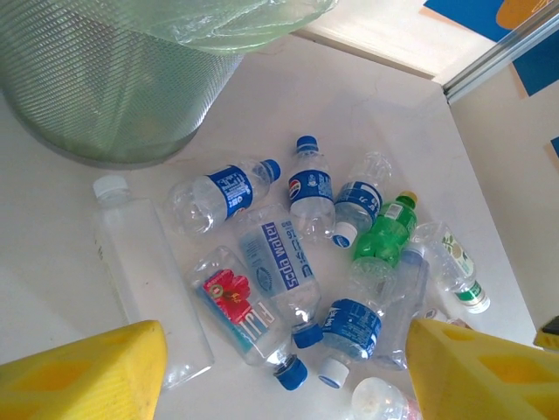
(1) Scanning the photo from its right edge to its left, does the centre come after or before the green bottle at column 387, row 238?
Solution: after
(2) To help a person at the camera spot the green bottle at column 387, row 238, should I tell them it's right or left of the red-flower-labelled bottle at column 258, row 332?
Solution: right
